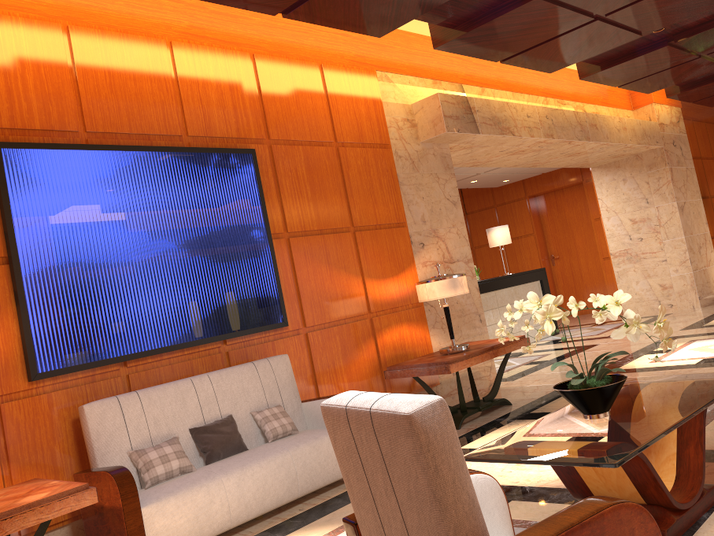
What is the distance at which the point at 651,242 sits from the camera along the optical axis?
11.9 metres

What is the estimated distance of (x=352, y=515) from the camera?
2.21m

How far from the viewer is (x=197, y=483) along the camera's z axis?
4.04m

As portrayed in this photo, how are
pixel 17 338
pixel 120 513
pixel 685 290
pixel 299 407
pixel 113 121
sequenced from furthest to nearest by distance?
1. pixel 685 290
2. pixel 299 407
3. pixel 113 121
4. pixel 17 338
5. pixel 120 513

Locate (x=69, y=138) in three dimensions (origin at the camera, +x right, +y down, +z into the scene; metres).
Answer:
(-1.89, -0.86, 4.57)

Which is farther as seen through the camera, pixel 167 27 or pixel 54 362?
pixel 167 27

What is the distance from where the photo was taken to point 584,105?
10.5 m

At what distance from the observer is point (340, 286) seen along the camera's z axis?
6113mm

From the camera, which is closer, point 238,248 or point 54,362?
point 54,362

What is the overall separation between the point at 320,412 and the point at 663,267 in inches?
344

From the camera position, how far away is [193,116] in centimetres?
530

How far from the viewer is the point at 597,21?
629 centimetres

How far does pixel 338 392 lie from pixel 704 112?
12.4 meters

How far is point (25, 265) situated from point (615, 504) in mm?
3633

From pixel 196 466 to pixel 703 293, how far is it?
9966mm

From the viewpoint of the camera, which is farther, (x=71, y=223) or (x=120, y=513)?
(x=71, y=223)

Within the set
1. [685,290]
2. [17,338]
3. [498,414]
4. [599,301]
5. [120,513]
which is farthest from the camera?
[685,290]

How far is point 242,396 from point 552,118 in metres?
5.92

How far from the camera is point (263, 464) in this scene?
14.2 feet

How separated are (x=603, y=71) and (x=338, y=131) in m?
3.62

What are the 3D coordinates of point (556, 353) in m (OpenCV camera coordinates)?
(2.68, 1.15, 9.40)

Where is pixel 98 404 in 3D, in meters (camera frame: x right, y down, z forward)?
(-1.54, 0.81, 4.18)

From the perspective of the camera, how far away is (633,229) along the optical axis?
12.1 m
